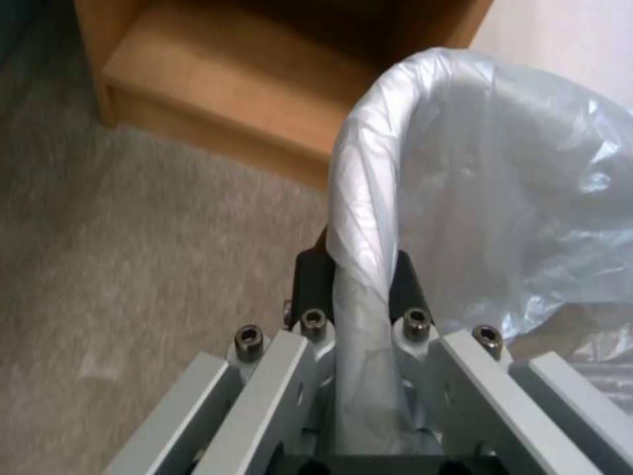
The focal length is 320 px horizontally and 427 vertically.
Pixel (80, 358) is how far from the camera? Approx. 31.4cm
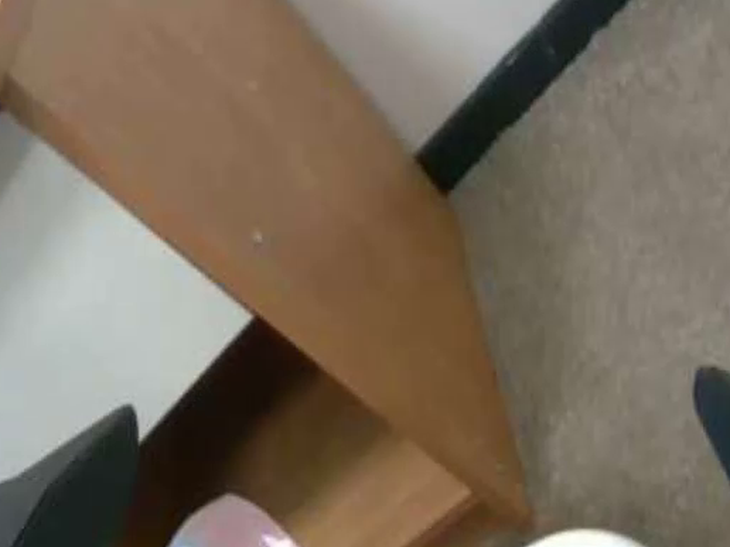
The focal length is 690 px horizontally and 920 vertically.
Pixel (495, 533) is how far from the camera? Approx. 52.8cm
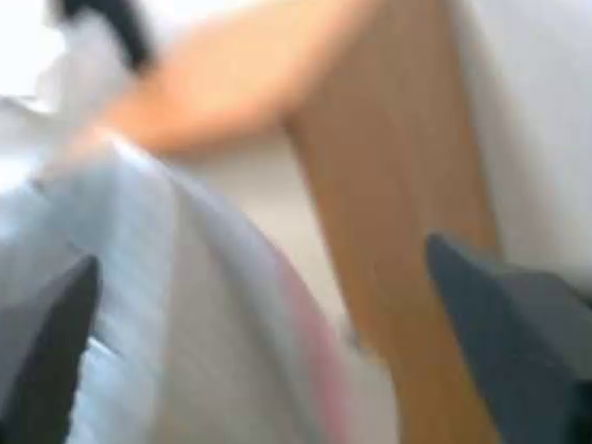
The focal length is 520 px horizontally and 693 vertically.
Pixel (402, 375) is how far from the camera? Approx. 48.3cm
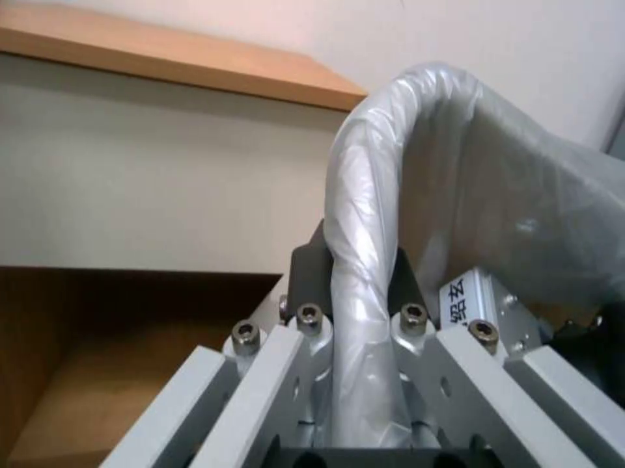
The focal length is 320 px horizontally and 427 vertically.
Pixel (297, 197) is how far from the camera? Approx. 32.9cm
